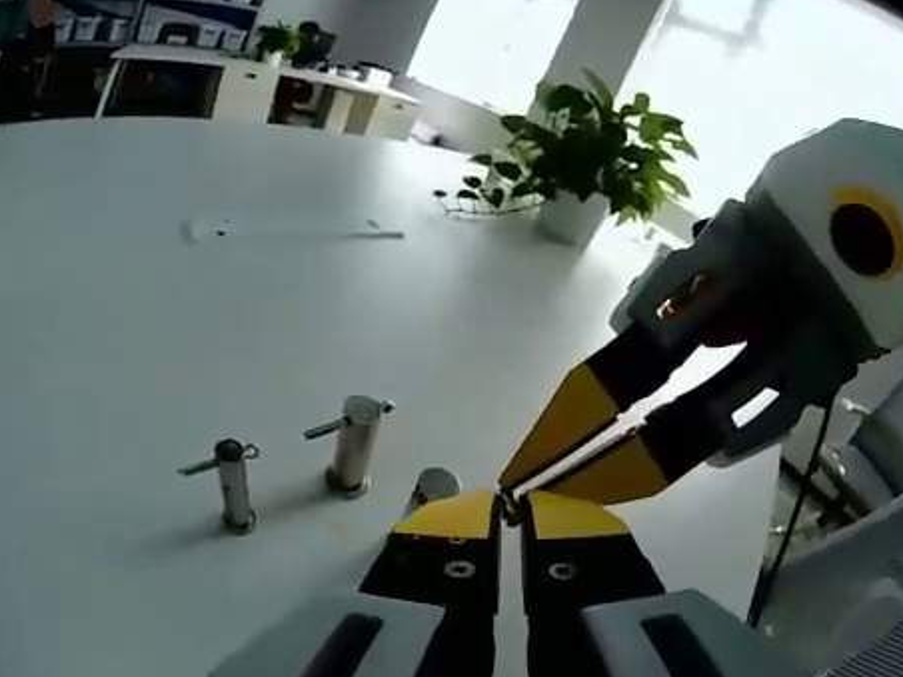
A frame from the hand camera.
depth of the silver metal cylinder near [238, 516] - 15.9 cm
